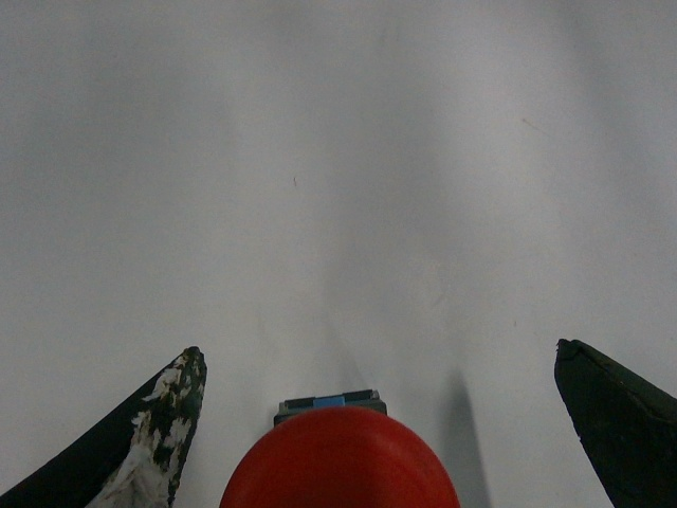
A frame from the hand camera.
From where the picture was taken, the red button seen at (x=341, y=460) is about 7 centimetres away.
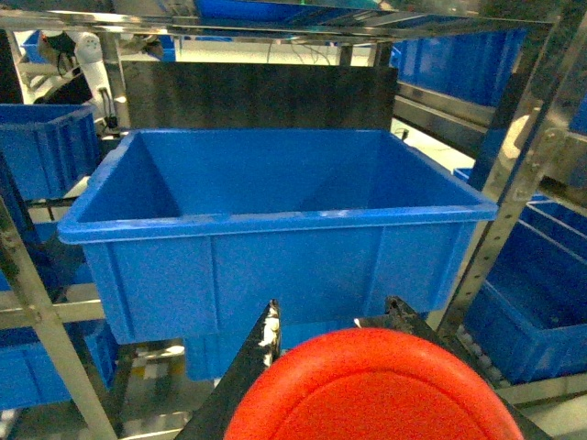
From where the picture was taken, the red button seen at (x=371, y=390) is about 7 centimetres away.
